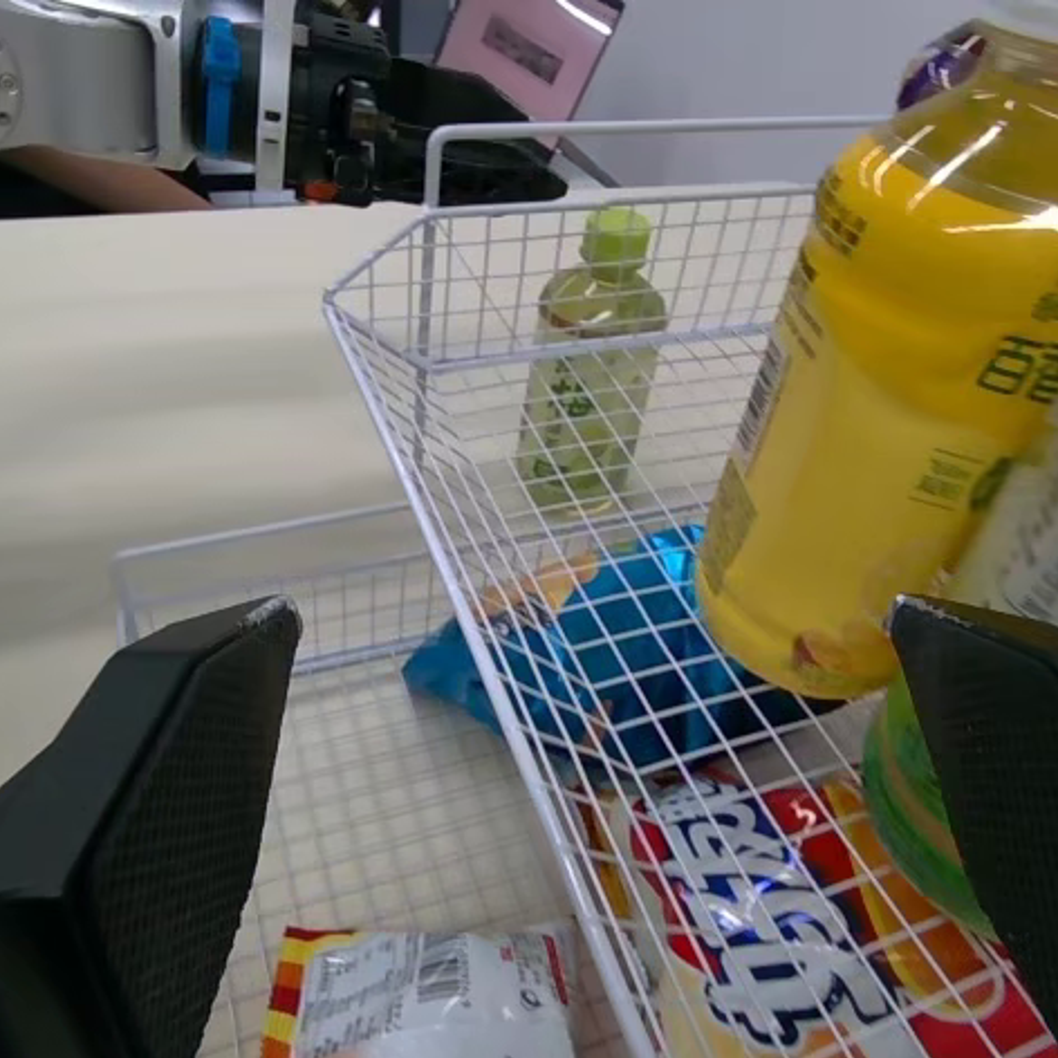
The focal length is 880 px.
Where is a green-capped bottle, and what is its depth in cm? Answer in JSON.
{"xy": [586, 402], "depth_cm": 39.8}
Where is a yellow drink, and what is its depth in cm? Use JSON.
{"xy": [980, 225], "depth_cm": 13.5}
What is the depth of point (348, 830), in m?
0.315
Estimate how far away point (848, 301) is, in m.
0.153
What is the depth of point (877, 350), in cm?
15.1
